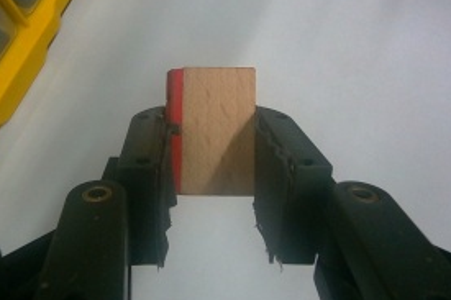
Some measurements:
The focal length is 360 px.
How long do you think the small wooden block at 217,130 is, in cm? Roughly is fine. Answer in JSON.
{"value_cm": 3}

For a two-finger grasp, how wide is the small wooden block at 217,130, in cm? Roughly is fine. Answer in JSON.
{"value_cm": 2}

